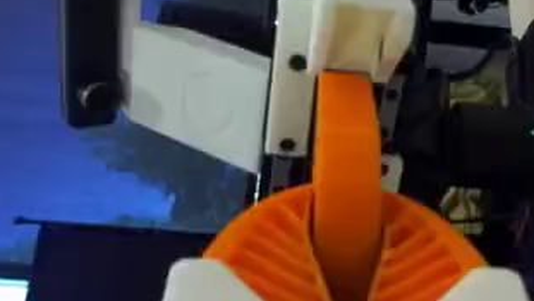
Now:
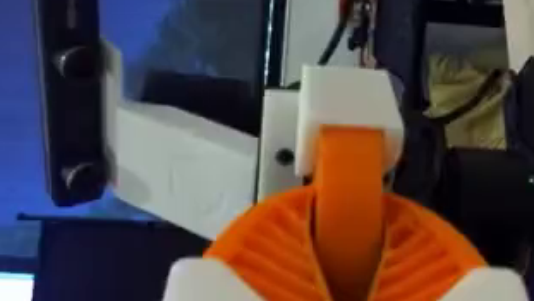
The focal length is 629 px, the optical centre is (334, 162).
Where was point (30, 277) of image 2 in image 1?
[25, 284]
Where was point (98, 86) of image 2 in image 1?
[117, 5]
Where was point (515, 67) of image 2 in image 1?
[518, 33]
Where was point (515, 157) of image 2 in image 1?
[517, 112]
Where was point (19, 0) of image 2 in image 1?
[28, 8]
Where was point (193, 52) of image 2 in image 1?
hidden
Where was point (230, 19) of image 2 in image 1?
hidden
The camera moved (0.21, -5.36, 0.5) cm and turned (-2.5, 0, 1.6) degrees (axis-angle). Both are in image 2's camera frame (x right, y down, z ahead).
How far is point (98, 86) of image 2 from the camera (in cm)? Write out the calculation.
Same point in image 1: (117, 5)
Lens distortion: small
Corrected for the turn = (117, 5) rotated by (2.5, 0, -1.6) degrees = (110, -18)
Shift in y = -18 − 86 = -104 px
Pixels from centre = -18 − 162 = -180 px
Depth = (focal length × move down − pixels from centre × move ahead) / shift = (629 × (-5.36) − (-180) × 0.5) / (-104) = (-3371.44 − (-90)) / (-104) = -3281.44 / (-104) = 31.6 cm
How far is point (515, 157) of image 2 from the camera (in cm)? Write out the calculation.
Same point in image 1: (517, 112)
Lens distortion: small
Corrected for the turn = (517, 112) rotated by (2.5, 0, -1.6) degrees = (516, 79)
Shift in y = 79 − 157 = -78 px
Pixels from centre = 79 − 162 = -83 px
Depth = (focal length × move down − pixels from centre × move ahead) / shift = (629 × (-5.36) − (-83) × 0.5) / (-78) = (-3371.44 − (-41.5)) / (-78) = -3329.94 / (-78) = 42.7 cm
